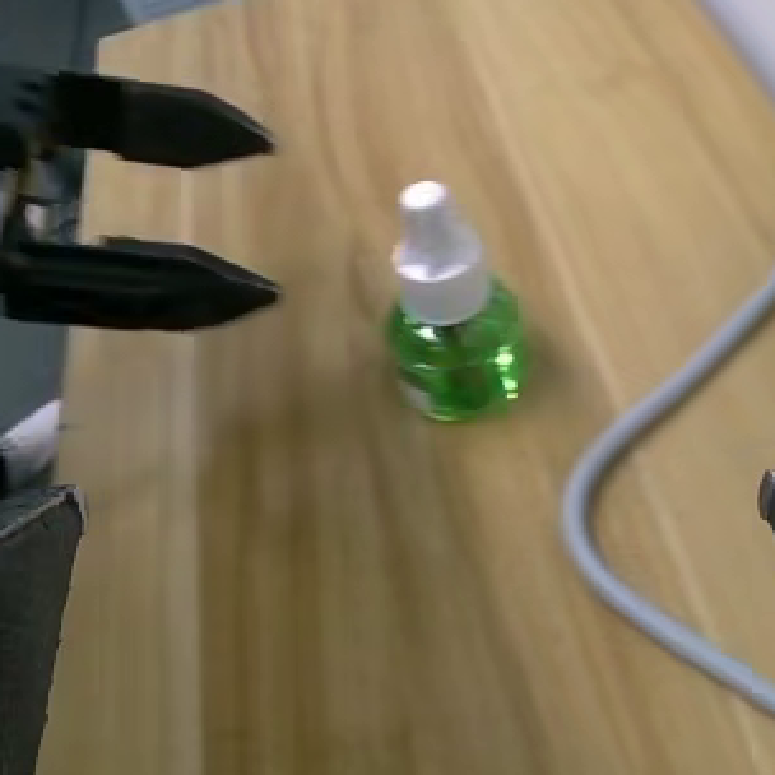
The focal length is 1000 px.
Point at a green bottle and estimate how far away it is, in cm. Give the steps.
Pixel: (455, 325)
Opposite edges: (390, 316), (501, 285)
Apparent size = √((501 - 390)² + (316 - 285)²) = 115 px
Physical size ≈ 3.6 cm
Distance from the camera = focal length · physical size / apparent size = 1000 · 3.6 / 115 = 31.3 cm
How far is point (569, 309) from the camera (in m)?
0.343
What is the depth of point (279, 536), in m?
0.312
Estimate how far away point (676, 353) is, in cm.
31.7
